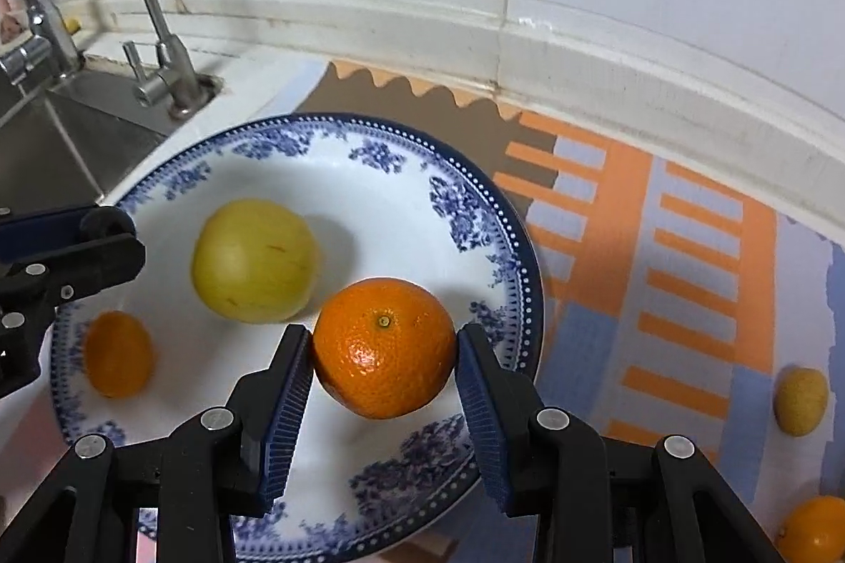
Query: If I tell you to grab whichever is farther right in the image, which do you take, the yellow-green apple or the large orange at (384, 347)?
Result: the large orange
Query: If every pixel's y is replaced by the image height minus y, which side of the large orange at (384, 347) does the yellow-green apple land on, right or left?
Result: left
